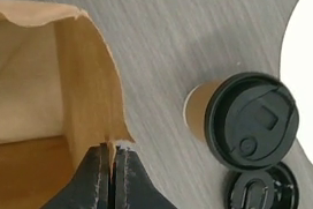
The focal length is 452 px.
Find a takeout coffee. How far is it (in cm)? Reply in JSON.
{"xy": [247, 122], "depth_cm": 38.1}
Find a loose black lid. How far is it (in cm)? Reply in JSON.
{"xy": [260, 200], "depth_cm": 50.5}
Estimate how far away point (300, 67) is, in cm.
49.1
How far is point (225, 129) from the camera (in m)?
0.376
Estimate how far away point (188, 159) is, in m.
0.484
